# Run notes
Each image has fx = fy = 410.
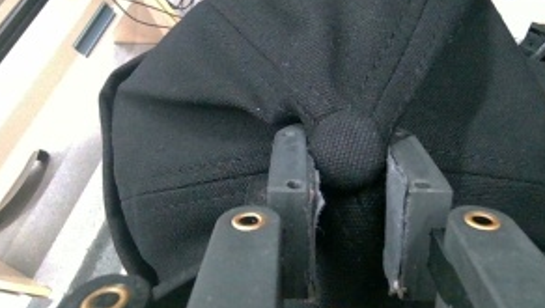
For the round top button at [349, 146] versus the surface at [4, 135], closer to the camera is the round top button at [349, 146].
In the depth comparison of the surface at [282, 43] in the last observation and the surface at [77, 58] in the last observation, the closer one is the surface at [282, 43] in the last observation.
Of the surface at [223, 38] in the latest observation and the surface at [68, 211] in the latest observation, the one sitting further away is the surface at [68, 211] in the latest observation.
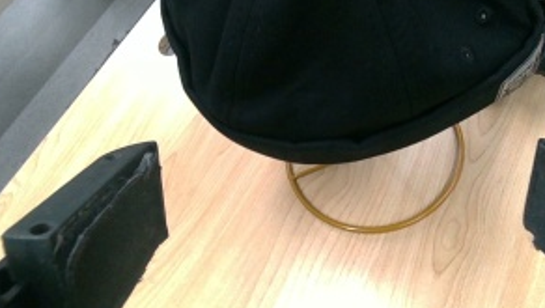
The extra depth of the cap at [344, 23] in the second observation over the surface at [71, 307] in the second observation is 10 centimeters.
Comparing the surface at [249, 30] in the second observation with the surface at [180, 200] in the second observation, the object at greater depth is the surface at [180, 200] in the second observation.
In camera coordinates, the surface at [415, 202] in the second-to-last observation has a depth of 8 centimeters.
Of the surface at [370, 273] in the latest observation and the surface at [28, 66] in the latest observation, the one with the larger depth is the surface at [28, 66] in the latest observation.
